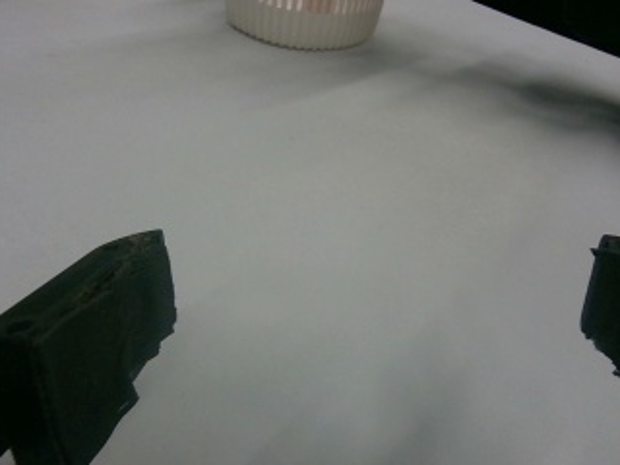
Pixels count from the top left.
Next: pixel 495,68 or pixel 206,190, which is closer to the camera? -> pixel 206,190
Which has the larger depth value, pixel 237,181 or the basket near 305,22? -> the basket near 305,22
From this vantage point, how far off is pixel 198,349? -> approx. 0.152m
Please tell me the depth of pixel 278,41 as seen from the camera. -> approx. 0.351m
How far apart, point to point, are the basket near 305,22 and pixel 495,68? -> approx. 0.194m
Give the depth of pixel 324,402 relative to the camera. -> approx. 0.144m
